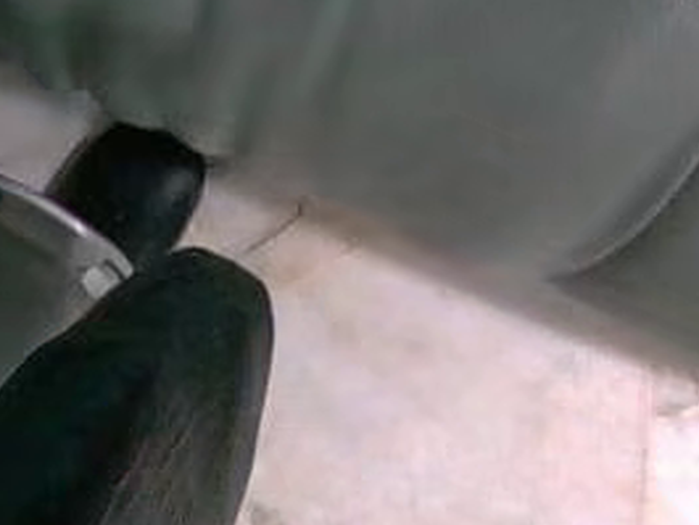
- For this image, is pixel 243,88 less than 34 cm away from the camera? Yes or no?
- yes
- Camera-to-pixel 138,365 range?
- about 8.0 cm
- Okay, pixel 375,112 versus pixel 98,457: which one's closer to the camera?
- pixel 98,457
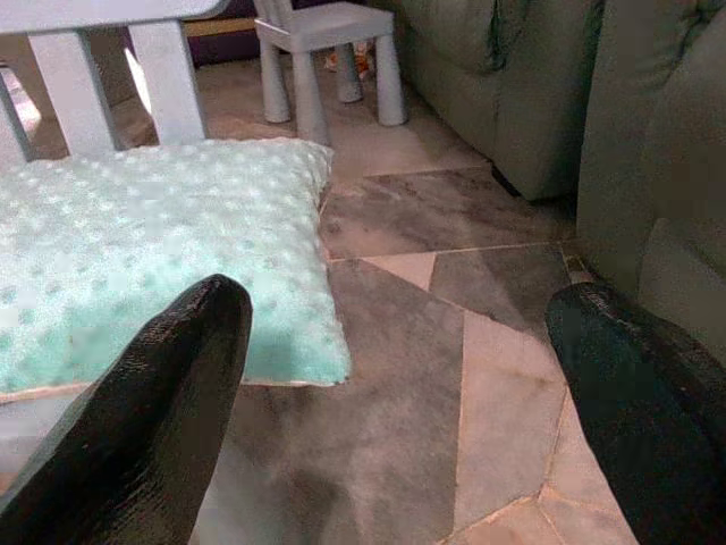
- For this image, is pixel 168,449 less than 11 cm away from the camera? Yes or no?
- yes
- Camera-to-pixel 643,249 range?
- about 59.1 cm
- Okay, pixel 681,221 versus pixel 414,304: which one's closer to the camera?
- pixel 681,221
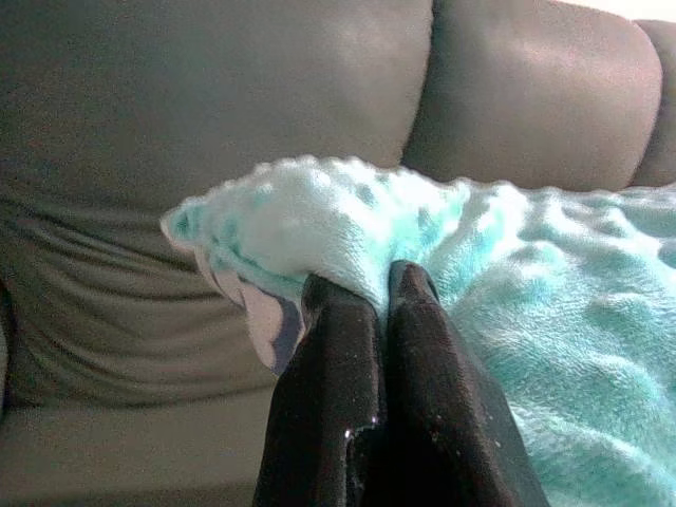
- For this image, is pixel 323,307 less than 20 cm away from the camera? Yes or no?
- yes
- Camera-to-pixel 377,74 range?
- about 59.3 cm
- Okay, pixel 62,375 versus pixel 283,239: which one's closer to the camera?
- pixel 283,239
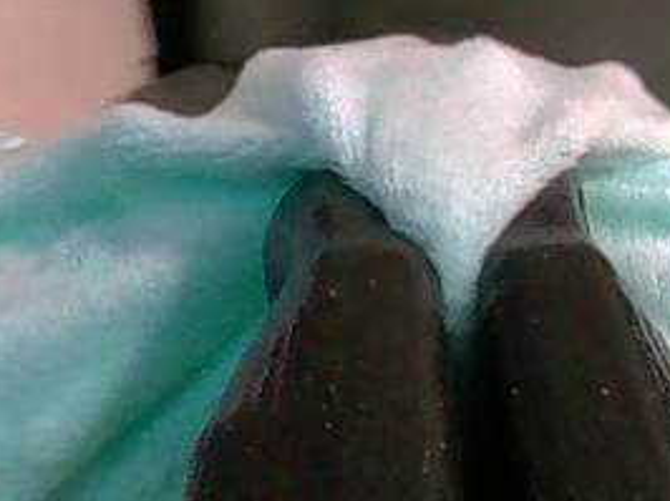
- For this image, is pixel 489,341 less than 3 cm away from the camera? Yes or no?
- no
- Camera-to-pixel 36,260 range?
- about 11.8 cm
- Okay, pixel 240,112 versus pixel 487,338: which one's closer to the camera?
- pixel 487,338
